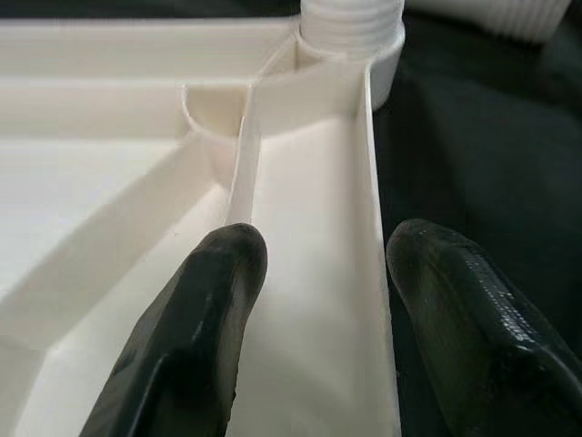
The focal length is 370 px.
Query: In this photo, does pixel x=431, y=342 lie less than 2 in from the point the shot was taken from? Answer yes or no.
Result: no
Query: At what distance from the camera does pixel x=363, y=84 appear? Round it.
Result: about 7 in
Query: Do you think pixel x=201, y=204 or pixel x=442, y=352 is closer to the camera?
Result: pixel x=442, y=352
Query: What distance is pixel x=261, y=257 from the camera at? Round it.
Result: about 4 in
